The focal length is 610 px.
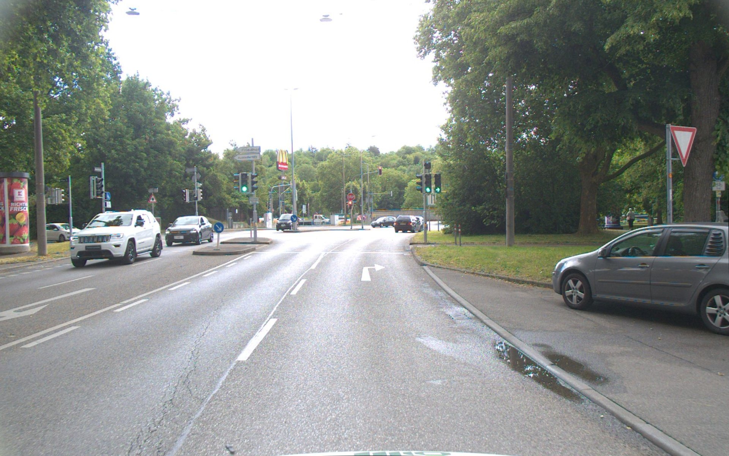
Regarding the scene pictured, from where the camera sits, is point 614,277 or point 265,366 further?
point 614,277

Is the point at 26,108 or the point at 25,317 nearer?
the point at 25,317

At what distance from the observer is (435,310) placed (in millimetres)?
10824

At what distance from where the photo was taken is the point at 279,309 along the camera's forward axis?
10.7m

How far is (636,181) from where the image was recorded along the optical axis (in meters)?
53.2

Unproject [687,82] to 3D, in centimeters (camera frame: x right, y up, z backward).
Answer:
(877, 374, -1698)

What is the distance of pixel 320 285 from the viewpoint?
14.4 metres

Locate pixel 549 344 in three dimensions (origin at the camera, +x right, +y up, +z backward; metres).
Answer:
(2.28, -1.46, -7.80)

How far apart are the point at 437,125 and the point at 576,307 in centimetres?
2941

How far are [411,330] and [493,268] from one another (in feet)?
25.2

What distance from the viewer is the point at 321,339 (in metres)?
8.21

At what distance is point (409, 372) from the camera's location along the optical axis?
649cm

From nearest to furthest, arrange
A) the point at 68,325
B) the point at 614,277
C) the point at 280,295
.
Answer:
the point at 68,325 < the point at 614,277 < the point at 280,295

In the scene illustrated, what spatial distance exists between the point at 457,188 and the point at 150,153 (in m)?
32.8

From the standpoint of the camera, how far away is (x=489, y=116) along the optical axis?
100 ft

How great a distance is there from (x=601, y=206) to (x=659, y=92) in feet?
77.0

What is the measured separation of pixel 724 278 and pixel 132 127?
61687 millimetres

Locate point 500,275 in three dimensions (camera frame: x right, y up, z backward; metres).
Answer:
(3.23, -1.20, -15.23)

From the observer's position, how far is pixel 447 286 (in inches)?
539

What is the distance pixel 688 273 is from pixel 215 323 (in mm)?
7012

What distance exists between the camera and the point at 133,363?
6.71 m

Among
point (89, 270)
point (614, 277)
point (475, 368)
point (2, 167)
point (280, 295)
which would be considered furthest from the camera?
point (2, 167)

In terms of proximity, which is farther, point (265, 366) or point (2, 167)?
point (2, 167)
